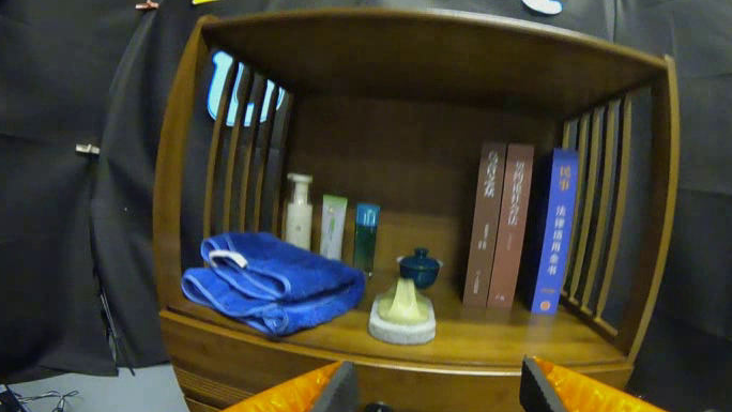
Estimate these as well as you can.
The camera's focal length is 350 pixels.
[INFO] the spot at pixel <551, 201> camera depth (cm): 43
[INFO] distance from camera to the spot at pixel <660, 391> (cm): 55
[INFO] distance camera to the spot at pixel <464, 299> (cm): 48
[INFO] the spot at pixel <249, 123> range from camera (cm): 54
[INFO] distance camera to the spot at pixel <579, 128> (cm): 50
[INFO] less depth (the spot at pixel <551, 357> vs the spot at pixel <671, 370>): spot at pixel <551, 357>
